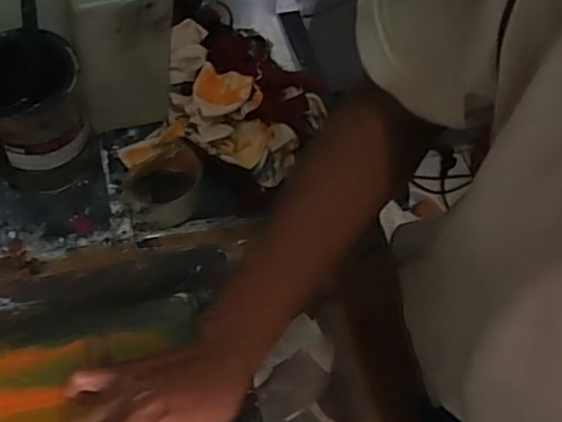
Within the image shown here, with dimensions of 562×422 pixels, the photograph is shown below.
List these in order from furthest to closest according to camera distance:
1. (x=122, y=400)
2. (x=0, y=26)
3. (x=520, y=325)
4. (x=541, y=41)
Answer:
(x=0, y=26) > (x=122, y=400) > (x=520, y=325) > (x=541, y=41)

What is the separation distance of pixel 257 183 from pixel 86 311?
0.799ft

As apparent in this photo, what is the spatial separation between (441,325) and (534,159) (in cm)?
18.6

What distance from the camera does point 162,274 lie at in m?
0.525

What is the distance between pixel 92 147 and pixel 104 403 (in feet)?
1.154

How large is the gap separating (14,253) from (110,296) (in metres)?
0.135

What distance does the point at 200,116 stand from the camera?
0.652 meters

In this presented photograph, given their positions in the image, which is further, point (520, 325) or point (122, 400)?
point (122, 400)

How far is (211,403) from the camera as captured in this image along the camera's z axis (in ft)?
1.301

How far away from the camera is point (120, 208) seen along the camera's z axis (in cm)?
61.7

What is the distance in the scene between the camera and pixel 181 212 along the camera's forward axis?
61.4 cm

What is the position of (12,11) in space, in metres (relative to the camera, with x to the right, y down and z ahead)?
(-0.260, -0.193, 0.526)

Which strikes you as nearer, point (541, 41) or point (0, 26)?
point (541, 41)

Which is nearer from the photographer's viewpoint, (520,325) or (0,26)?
(520,325)

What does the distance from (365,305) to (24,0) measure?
17.87 inches

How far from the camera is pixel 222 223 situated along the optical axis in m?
0.629

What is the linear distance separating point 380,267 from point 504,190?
0.999 ft

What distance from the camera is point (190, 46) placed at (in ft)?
2.330

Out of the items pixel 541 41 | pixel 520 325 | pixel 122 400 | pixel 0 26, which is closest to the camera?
pixel 541 41

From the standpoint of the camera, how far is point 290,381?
564mm

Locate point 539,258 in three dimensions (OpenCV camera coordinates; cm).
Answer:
(12.5, 2.5, 32.5)

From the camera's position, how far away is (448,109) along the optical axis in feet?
1.303

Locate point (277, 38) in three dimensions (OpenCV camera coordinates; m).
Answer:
(-0.012, -0.222, 0.773)
